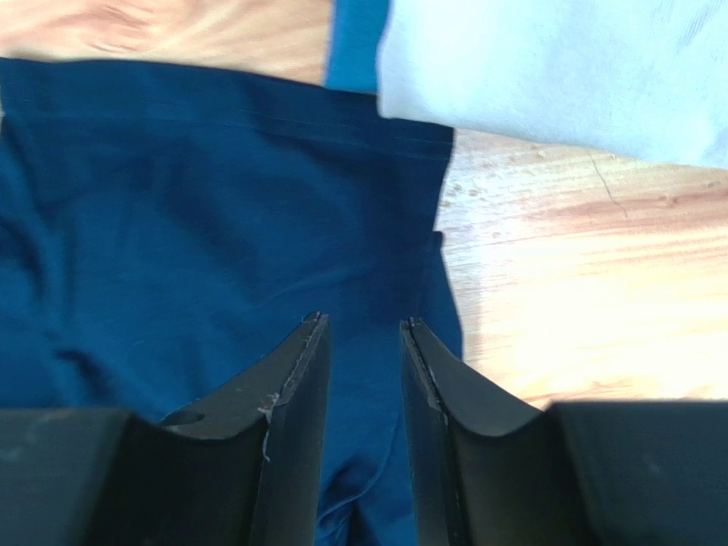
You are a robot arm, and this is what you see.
am i left of the navy cloth @ x=192, y=203
Format: JSON
=> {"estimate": false}
Determine if the end effector, advanced 5.7 inches along its pointing direction, would still be short of the navy cloth @ x=192, y=203. Format: JSON
=> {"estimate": false}
What is the projected distance from the fingertips to the blue cloth @ x=351, y=48 along the approach direction? In inches, please. Format: JSON
=> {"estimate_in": 3.4}
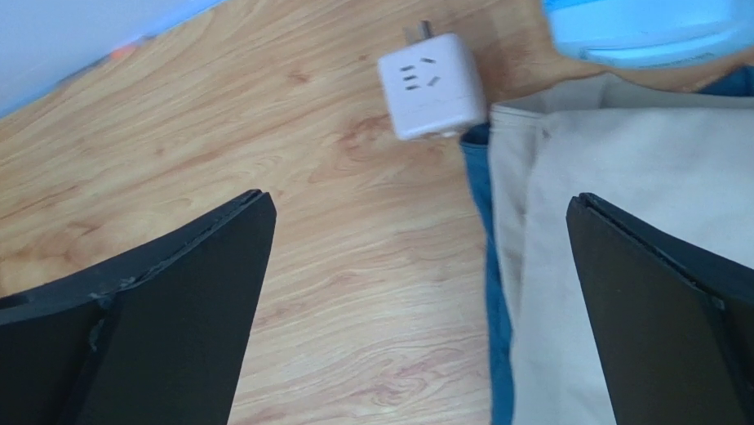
am i left of the light blue headphones
Format: JSON
=> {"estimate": true}
Determine if the end effector, advanced 3 inches along its pointing direction, would still be short of the light blue headphones. Format: JSON
=> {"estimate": true}
What is the projected distance from the fingertips to the white plug adapter cube along the approach direction? In inches, please. Format: JSON
=> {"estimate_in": 6.4}
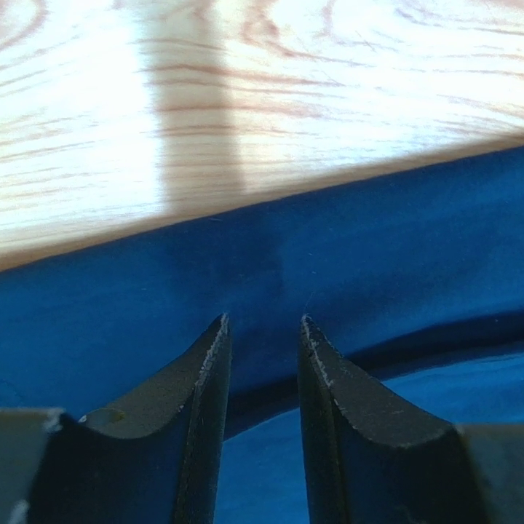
am i left of the navy cloth @ x=506, y=274
Format: JSON
=> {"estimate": true}
Determine if the end effector, advanced 0.4 inches along its pointing direction, would still be short of the navy cloth @ x=506, y=274. Format: JSON
=> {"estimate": true}
